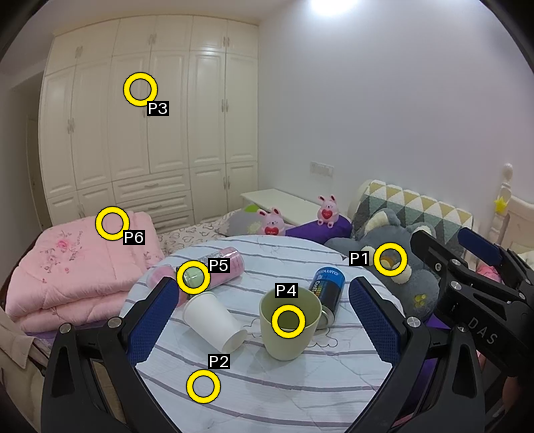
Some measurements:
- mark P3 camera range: 133.9 centimeters
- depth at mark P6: 107.4 centimeters
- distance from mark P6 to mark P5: 111.0 centimeters
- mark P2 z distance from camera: 20.0 centimeters
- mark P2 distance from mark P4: 16.2 centimeters
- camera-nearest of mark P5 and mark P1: mark P5
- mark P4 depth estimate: 28.6 centimeters
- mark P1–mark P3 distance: 221.2 centimeters
